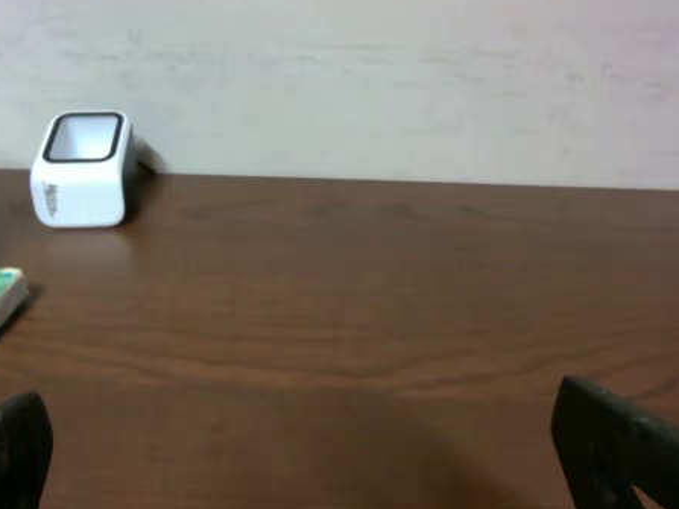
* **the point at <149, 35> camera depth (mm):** 515
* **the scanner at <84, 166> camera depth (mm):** 447
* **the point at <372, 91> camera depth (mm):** 555
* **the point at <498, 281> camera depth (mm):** 435
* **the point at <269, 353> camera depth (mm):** 342
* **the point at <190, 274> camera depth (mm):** 417
